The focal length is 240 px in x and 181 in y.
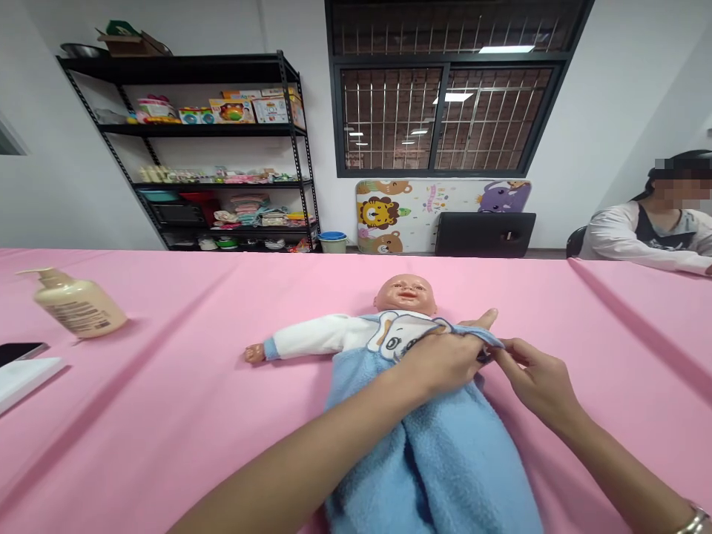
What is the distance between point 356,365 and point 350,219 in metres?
2.142

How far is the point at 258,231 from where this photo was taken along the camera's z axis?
2.366 metres

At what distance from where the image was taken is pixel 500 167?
2224mm

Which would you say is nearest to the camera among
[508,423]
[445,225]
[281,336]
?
[508,423]

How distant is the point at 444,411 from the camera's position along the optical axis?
9.04 inches

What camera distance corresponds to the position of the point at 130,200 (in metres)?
2.214

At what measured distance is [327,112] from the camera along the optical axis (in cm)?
187.2

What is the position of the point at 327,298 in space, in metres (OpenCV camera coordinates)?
(-0.063, 0.094, 0.533)

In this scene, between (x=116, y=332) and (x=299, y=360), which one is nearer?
(x=299, y=360)

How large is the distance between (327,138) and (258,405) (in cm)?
235.1

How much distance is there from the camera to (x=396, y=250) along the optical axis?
7.762 feet

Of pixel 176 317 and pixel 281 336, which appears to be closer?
pixel 281 336

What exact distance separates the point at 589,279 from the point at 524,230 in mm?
2102

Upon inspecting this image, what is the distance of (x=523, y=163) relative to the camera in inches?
81.21

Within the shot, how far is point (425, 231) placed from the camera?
2.334 metres

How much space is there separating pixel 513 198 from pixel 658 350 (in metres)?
2.324

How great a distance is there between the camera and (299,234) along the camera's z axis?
7.455 ft

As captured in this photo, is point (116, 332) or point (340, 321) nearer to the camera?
point (340, 321)

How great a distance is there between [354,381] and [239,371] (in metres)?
0.204

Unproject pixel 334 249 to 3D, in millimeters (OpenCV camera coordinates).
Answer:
(-204, -224, 2316)

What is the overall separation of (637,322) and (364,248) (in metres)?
2.052

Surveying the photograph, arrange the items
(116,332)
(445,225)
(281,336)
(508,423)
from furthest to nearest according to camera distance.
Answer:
(445,225), (116,332), (281,336), (508,423)

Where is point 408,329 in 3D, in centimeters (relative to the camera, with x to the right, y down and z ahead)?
(6.9, 10.8, 30.4)
